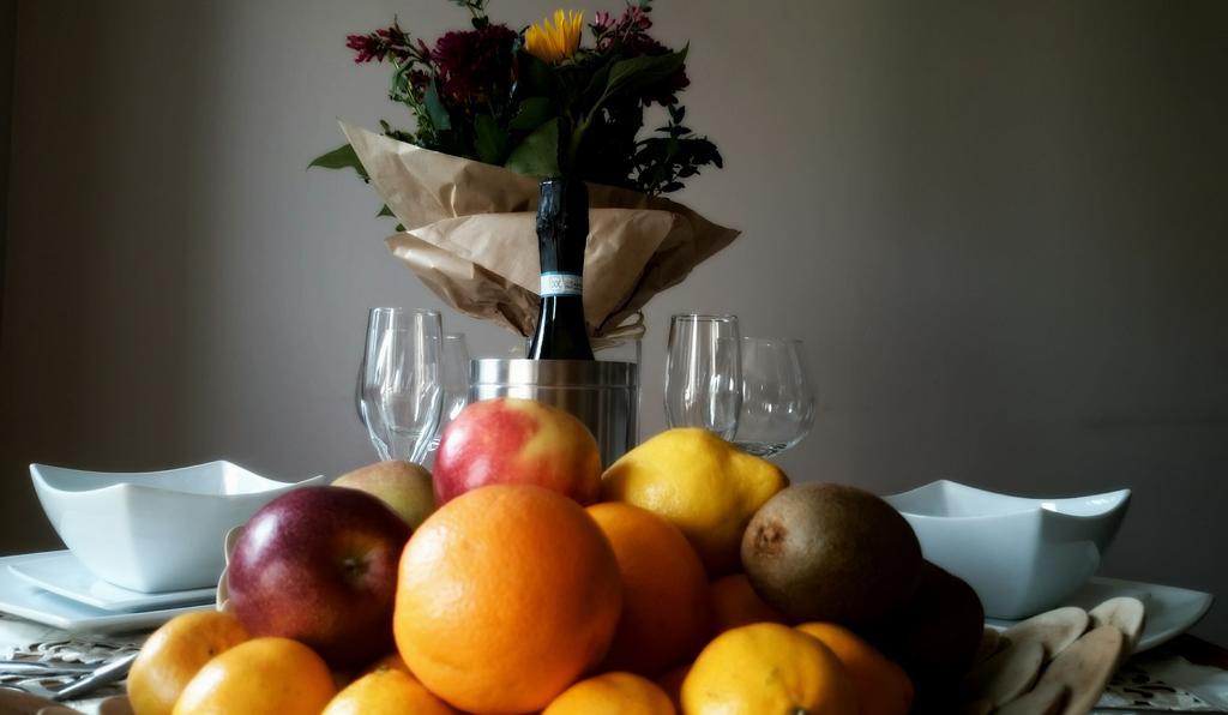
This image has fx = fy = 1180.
For the red apple at pixel (319, 572), the width is 7.7 cm.
Between the brown paper wrapping and the white plate at pixel (1155, 599), the more distant from the lens is the brown paper wrapping.
Between the red apple at pixel (319, 572) and the dark wine bottle, the object deeper in the scene is the dark wine bottle.
The white plate at pixel (1155, 599) lies at a distance from the dark wine bottle at pixel (561, 271) of about 45.9 cm.
